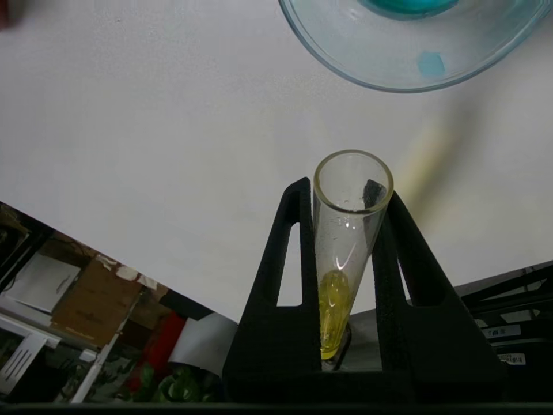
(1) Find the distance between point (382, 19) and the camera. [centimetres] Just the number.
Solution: 16.1
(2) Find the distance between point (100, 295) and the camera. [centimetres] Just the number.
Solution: 228.5
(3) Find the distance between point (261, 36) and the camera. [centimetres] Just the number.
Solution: 18.6
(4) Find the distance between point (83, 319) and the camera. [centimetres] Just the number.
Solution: 218.4
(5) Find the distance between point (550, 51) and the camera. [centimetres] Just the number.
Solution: 14.8
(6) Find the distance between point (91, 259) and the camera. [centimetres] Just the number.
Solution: 237.8
